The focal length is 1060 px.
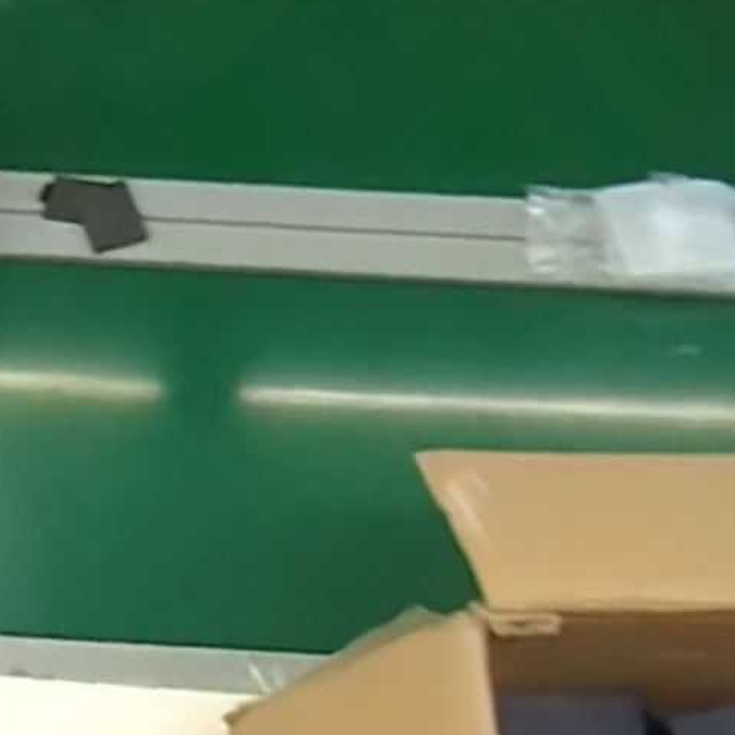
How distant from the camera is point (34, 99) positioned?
128.4 centimetres

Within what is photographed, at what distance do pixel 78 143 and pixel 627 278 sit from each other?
777 mm

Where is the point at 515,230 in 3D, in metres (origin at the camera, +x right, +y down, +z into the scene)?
(0.107, -0.101, 0.861)

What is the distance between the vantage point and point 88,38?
4.060 feet

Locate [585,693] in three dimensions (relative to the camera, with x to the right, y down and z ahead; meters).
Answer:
(0.102, 0.157, 0.517)

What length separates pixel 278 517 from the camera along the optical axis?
2.092 meters

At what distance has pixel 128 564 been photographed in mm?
2178

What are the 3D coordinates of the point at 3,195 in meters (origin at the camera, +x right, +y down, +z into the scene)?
(-0.287, -0.136, 0.821)

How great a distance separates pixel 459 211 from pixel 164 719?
45.2cm

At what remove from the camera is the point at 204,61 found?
1246mm

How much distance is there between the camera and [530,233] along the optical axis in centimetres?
86.0

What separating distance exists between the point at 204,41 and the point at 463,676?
97.3 cm

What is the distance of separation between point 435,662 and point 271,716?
10.6 centimetres

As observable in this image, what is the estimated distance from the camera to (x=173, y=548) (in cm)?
212.1

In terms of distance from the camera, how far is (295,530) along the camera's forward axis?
6.710 ft

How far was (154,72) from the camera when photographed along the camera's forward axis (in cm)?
127.5
